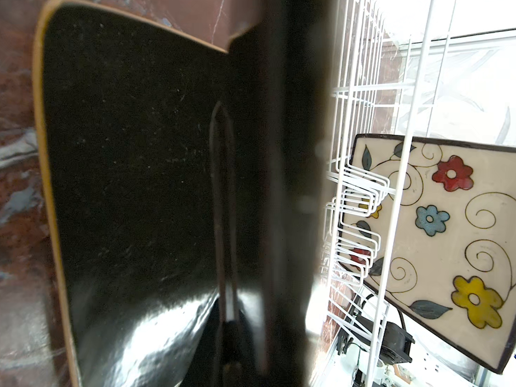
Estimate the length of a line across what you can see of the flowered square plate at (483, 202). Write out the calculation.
Physical size ≈ 21.3 cm
Edges: (454, 347), (495, 145)
Size in the image = √((495 - 454)² + (347 - 145)²) = 206 px
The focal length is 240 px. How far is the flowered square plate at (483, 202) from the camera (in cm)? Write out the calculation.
Depth = focal length × physical size / size in the image = 240 × 21.3 / 206 = 24.8 cm
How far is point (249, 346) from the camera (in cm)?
6.7
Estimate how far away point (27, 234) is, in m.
0.10
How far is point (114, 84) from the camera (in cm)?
11.2
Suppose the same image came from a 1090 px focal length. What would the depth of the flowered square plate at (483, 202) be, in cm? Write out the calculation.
Depth = focal length × physical size / size in the image = 1090 × 21.3 / 206 = 112.7 cm
